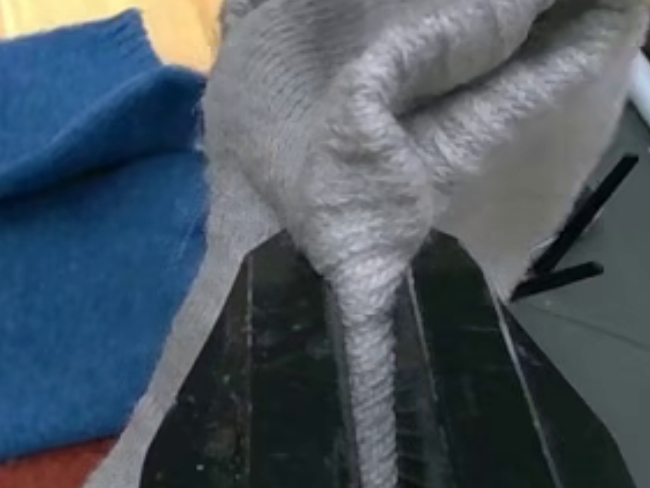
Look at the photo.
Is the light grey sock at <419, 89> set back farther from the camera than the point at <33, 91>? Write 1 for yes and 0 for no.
0
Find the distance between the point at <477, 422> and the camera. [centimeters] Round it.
7 centimeters
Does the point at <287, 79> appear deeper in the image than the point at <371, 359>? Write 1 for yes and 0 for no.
1
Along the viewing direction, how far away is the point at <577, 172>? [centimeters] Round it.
12 centimeters
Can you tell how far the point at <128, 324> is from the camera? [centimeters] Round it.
25 centimeters
